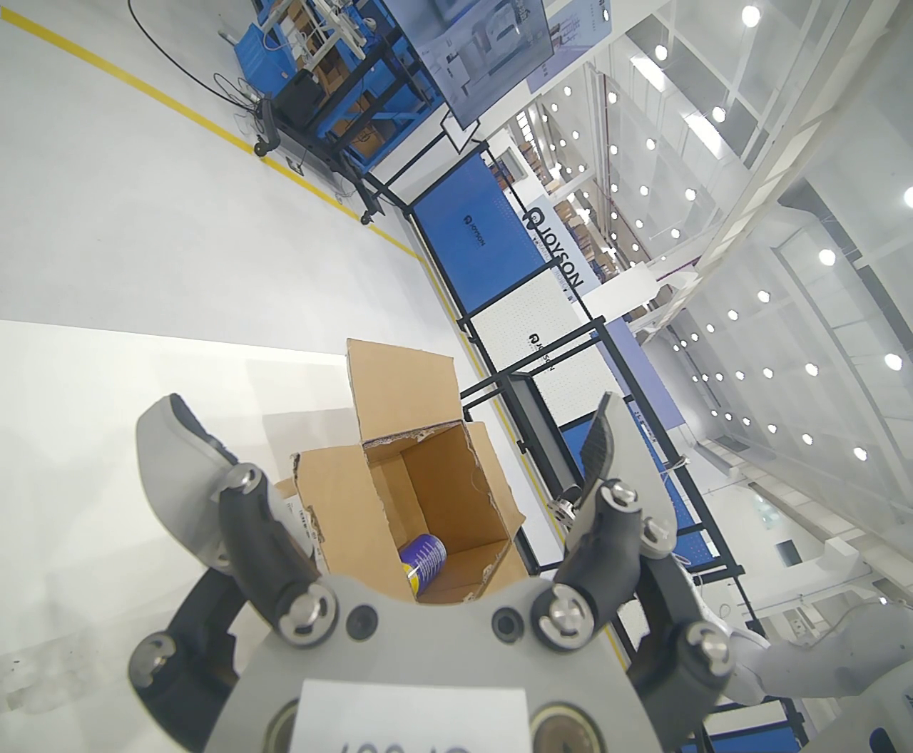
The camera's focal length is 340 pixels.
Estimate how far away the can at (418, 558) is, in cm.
52.2
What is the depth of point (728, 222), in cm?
364.4
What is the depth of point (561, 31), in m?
2.615
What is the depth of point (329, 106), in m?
2.259
